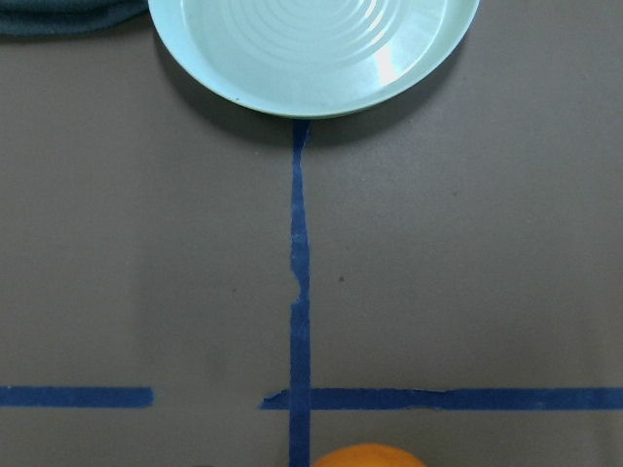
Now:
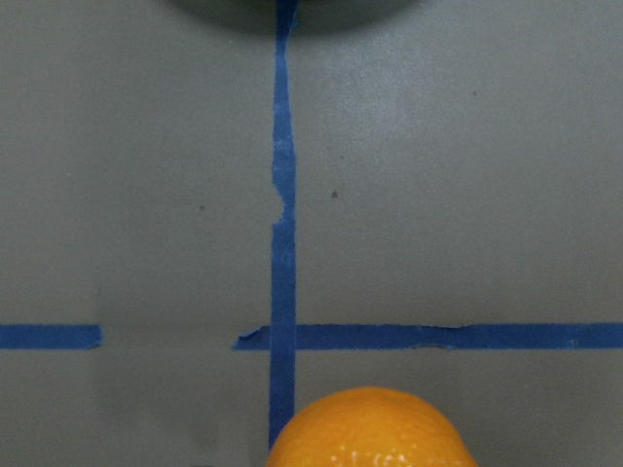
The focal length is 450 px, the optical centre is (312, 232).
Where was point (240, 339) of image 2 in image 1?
[265, 400]
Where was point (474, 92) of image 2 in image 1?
[455, 193]
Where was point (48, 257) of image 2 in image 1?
[110, 331]
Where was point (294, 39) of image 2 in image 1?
[307, 150]
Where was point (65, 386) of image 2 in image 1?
[124, 439]
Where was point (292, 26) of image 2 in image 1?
[306, 140]
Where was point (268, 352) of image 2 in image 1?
[288, 411]
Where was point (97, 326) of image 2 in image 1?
[150, 388]
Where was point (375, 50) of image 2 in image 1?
[373, 158]
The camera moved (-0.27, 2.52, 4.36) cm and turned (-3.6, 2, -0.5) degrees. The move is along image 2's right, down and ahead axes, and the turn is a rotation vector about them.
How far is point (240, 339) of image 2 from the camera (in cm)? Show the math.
Same point in image 1: (265, 400)
Lens distortion: small
With the camera's turn undone = (265, 400) rotated by (3.6, -2, 0.5) degrees = (249, 369)
Parallax in y = 369 - 339 = 30 px
Pixels from centre = 369 - 232 = 137 px
Depth = (focal length * move down - pixels from centre * move ahead) / parallax = (450 * 2.52 - 137 * 4.36) / 30 = (1134 - 597.32) / 30 = 536.68 / 30 = 17.9 cm
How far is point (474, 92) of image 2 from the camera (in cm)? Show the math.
Same point in image 1: (455, 193)
Lens distortion: small
With the camera's turn undone = (455, 193) rotated by (3.6, -2, 0.5) degrees = (439, 166)
Parallax in y = 166 - 92 = 74 px
Pixels from centre = 166 - 232 = -66 px
Depth = (focal length * move down - pixels from centre * move ahead) / parallax = (450 * 2.52 - (-66) * 4.36) / 74 = (1134 - (-287.76)) / 74 = 1421.76 / 74 = 19.2 cm
